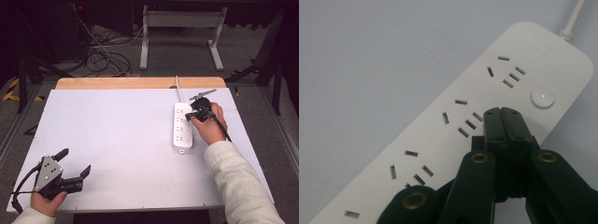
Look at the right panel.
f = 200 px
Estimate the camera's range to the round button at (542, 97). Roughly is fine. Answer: 12 cm
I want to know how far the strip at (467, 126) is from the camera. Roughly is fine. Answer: 12 cm
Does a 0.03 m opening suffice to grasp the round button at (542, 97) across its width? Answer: yes
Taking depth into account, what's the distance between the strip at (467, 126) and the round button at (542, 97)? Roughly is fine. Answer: 5 cm
